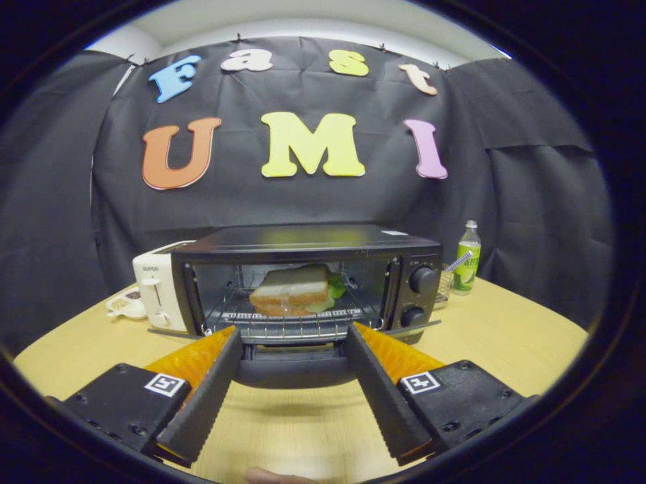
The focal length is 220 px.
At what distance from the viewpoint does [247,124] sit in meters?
0.603

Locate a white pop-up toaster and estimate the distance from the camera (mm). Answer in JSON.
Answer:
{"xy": [157, 286], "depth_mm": 257}

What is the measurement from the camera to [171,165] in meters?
0.539

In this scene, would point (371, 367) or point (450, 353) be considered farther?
point (450, 353)

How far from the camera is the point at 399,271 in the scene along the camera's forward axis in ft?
0.793

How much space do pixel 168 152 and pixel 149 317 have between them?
2.027ft

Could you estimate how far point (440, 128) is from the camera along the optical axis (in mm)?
722

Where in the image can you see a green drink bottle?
(468, 259)

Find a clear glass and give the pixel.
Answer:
(445, 286)

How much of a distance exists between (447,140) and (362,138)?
428 mm

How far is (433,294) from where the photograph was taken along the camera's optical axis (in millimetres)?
253

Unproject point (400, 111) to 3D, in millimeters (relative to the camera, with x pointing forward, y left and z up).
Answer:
(702, -349, 626)

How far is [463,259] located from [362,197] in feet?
1.332

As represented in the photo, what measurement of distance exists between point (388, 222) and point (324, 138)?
39.1 centimetres

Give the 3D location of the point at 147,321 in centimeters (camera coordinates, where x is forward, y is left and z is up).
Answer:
(29.0, 34.0, -18.3)

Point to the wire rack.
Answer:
(289,323)

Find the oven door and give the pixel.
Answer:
(292, 366)

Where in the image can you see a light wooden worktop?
(504,329)

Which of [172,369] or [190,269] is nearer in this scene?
[172,369]

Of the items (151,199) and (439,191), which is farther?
(439,191)

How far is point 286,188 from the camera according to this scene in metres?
0.635

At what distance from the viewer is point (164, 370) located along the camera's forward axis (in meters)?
0.063

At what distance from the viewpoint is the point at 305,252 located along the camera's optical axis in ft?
0.714
